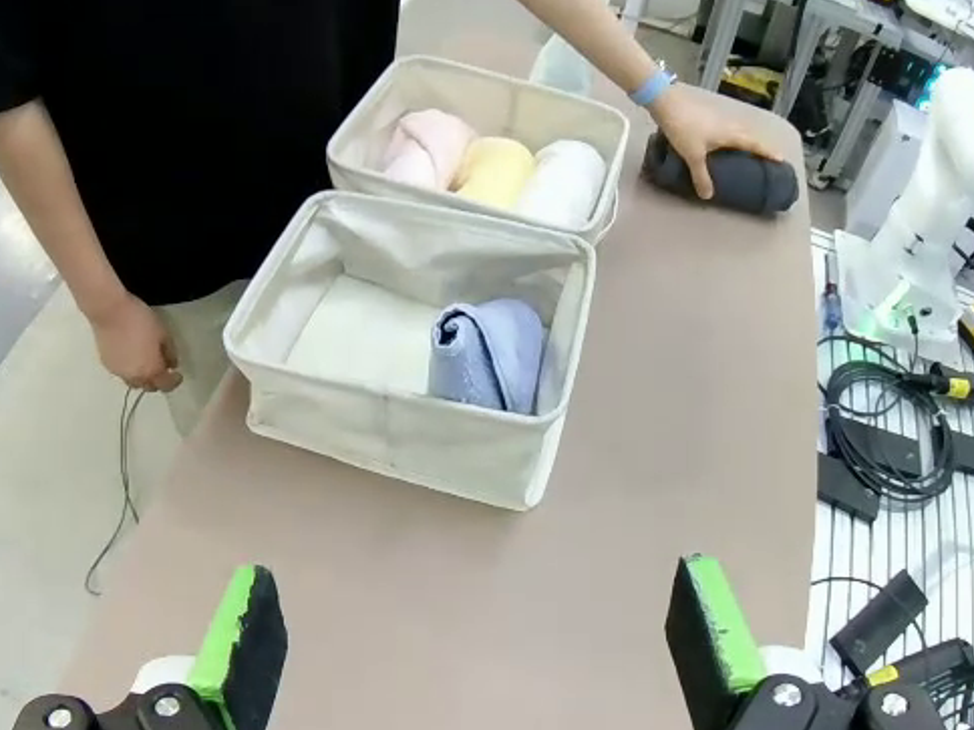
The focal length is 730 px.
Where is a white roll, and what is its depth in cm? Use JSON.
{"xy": [566, 184], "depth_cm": 74.5}
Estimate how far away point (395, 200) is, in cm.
67.4
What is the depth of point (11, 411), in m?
1.623
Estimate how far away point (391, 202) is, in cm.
67.4
